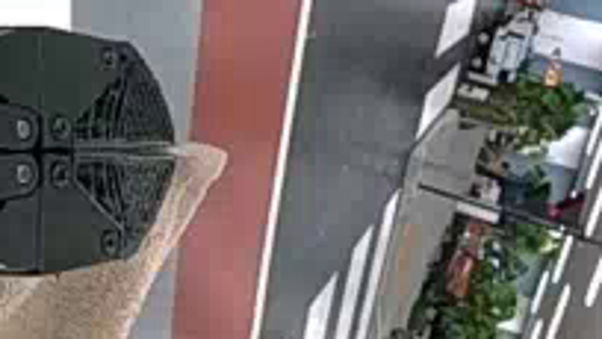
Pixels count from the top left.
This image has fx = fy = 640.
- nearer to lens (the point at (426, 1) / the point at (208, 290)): point at (208, 290)
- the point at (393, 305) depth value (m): 8.5
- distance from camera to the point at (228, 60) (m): 2.5
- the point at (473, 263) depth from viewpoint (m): 12.0
